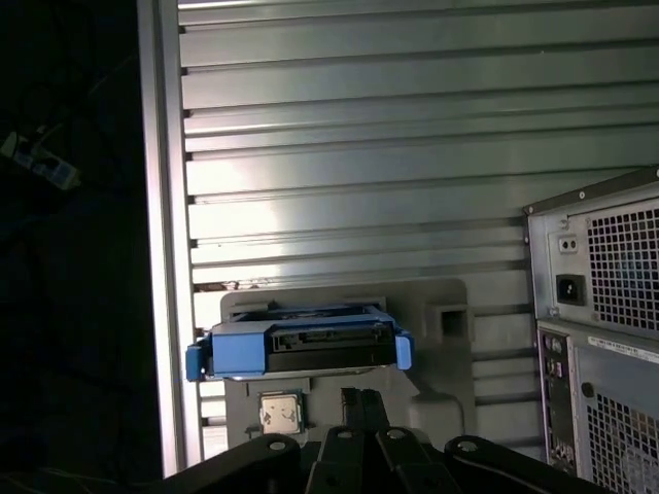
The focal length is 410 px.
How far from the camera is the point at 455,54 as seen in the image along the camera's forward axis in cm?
37.6

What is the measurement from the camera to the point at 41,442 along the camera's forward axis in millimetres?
1159

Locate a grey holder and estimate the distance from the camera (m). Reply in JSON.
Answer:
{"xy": [445, 310], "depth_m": 0.321}

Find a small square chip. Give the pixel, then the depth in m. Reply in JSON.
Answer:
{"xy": [280, 415], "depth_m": 0.340}

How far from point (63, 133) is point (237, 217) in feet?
3.70

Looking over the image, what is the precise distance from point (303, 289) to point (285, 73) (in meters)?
0.20

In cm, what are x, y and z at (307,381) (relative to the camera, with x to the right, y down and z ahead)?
(-1.9, 10.9, 34.3)

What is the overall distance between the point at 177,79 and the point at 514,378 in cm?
40.9

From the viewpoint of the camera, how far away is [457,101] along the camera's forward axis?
0.37 meters

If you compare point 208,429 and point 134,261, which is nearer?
point 208,429

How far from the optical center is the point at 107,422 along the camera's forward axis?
1.17 m

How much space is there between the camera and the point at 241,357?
204 mm

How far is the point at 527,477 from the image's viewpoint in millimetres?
92

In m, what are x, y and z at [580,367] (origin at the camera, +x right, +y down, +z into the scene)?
(0.185, 0.086, 0.298)

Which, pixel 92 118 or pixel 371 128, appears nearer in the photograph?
pixel 371 128

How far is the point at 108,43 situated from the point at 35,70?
8.86 inches

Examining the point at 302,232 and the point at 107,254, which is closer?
the point at 302,232

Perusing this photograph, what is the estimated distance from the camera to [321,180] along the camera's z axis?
1.212 feet

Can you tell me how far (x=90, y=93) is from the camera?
120.1 centimetres
